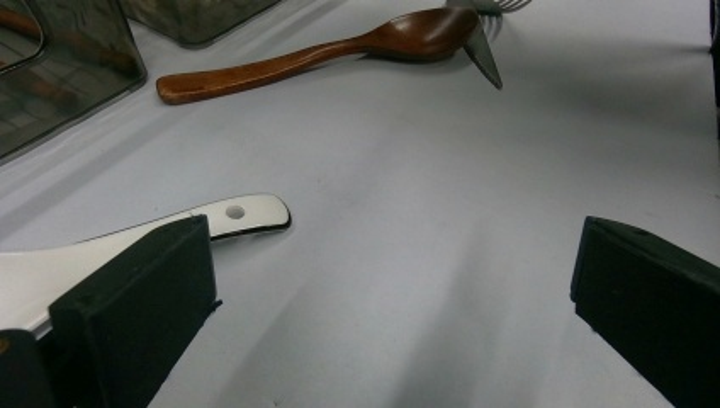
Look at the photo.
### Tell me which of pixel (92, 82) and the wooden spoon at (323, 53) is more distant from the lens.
Looks like the wooden spoon at (323, 53).

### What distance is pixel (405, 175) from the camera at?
About 16.2 centimetres from the camera.

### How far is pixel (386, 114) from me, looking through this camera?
18.5 centimetres from the camera.

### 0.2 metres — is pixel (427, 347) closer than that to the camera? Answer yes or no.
Yes.

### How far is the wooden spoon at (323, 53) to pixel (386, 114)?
I'd say 4.9 centimetres.

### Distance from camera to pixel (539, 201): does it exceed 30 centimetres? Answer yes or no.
No.

